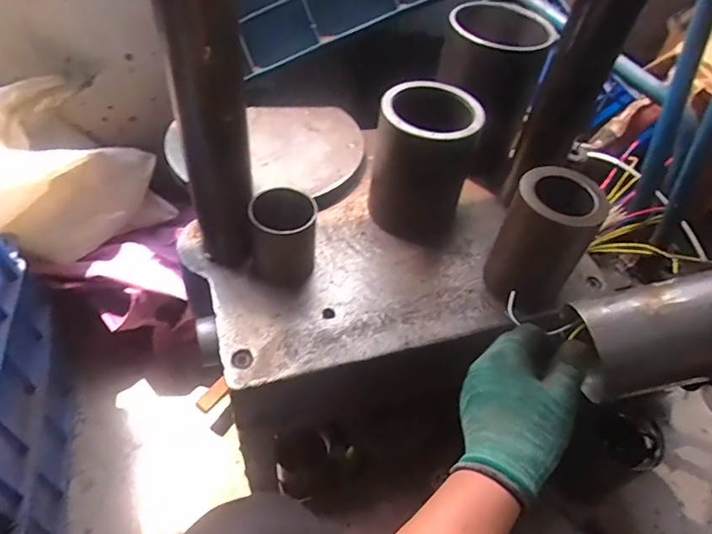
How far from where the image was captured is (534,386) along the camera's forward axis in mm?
380

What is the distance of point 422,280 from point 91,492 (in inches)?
25.59

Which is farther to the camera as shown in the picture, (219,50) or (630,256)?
(630,256)

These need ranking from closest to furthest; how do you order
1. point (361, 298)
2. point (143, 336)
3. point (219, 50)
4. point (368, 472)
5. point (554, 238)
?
point (219, 50) → point (554, 238) → point (361, 298) → point (368, 472) → point (143, 336)

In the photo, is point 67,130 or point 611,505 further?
point 67,130

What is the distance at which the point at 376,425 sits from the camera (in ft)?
2.585

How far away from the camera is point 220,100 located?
0.438 meters

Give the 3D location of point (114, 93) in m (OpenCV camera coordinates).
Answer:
(-0.480, -0.344, 0.997)

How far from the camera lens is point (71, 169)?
0.791 meters

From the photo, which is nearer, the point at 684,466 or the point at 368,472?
the point at 368,472

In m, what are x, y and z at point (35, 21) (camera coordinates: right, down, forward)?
(-0.557, -0.427, 0.873)

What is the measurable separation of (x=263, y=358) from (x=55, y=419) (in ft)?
1.711

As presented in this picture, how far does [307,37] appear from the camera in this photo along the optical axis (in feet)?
2.348

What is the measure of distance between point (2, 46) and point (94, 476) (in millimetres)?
757

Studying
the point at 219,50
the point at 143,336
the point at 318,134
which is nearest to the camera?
the point at 219,50

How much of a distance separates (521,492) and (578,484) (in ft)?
1.870

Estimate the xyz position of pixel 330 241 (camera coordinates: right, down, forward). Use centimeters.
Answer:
(-3.0, -3.2, 61.0)

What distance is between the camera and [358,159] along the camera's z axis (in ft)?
2.259

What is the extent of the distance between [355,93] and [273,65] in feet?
0.914

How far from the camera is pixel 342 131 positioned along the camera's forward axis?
72.7cm

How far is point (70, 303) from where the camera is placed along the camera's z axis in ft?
2.843

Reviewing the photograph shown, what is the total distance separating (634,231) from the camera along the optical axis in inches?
27.94

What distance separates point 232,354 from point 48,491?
477 mm
